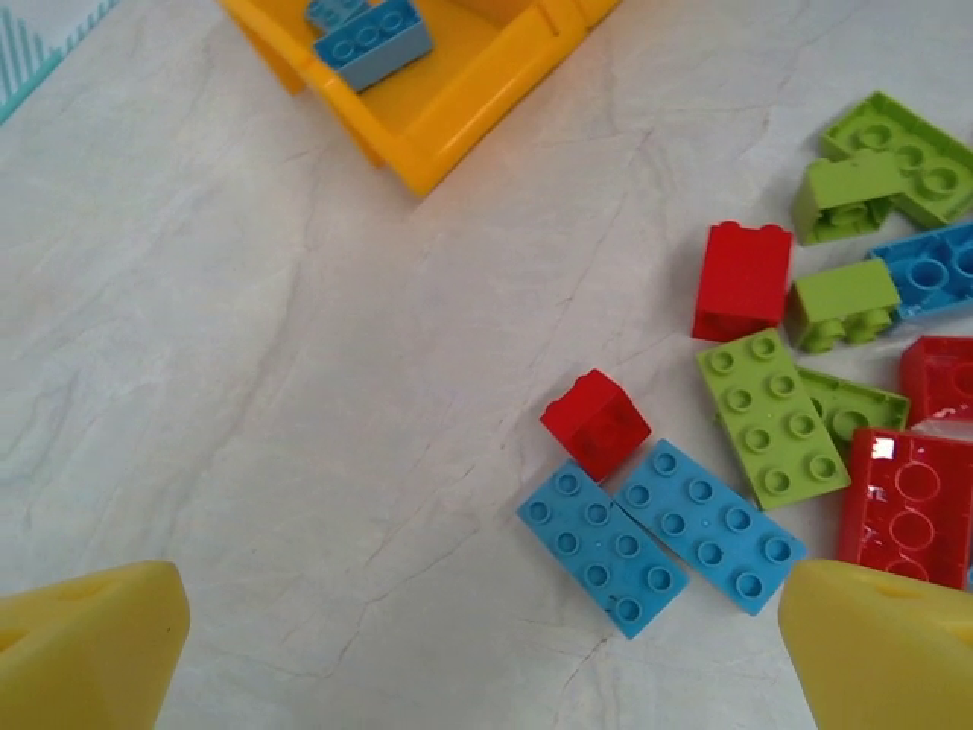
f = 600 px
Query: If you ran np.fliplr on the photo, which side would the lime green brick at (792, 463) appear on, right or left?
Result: left
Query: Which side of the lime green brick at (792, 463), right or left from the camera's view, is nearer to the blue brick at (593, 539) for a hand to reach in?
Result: left
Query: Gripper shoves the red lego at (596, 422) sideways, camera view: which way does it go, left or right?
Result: right
